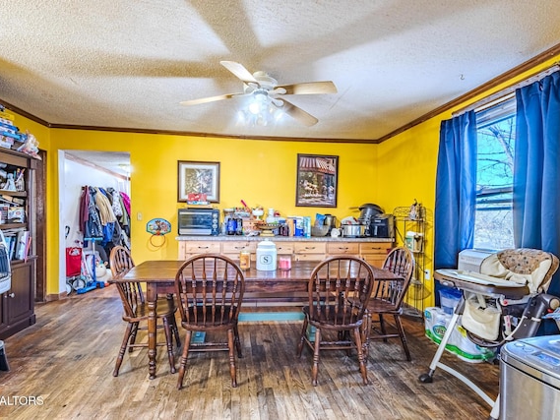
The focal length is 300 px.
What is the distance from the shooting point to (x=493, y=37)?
2040 mm

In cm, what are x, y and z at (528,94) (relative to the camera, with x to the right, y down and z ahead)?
(181, -84, 229)

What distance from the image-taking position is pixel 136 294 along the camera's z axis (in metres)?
2.48

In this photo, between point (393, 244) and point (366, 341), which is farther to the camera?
point (393, 244)

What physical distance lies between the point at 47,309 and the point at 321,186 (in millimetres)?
4017

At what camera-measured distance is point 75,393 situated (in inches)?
78.4

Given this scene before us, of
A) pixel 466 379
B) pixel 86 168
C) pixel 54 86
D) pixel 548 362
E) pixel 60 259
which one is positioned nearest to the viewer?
pixel 548 362

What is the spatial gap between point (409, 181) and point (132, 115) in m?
3.57

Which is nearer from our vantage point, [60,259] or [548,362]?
[548,362]

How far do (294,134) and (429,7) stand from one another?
2832mm

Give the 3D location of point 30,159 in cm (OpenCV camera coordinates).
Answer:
(-261, -52, 308)

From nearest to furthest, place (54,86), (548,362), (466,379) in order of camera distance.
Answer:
1. (548,362)
2. (466,379)
3. (54,86)

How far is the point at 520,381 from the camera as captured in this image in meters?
1.35

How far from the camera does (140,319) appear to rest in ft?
7.36

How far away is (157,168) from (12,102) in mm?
1712

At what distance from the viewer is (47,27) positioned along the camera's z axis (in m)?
1.87

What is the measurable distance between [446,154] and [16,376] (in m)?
4.17

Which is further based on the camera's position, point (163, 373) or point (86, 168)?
point (86, 168)

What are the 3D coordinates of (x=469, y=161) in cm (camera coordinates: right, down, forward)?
(179, -46, 293)

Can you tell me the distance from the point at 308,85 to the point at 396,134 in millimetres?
2684

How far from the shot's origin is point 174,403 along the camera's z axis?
192 centimetres

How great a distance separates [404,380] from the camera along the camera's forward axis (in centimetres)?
228

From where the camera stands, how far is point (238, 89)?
112 inches
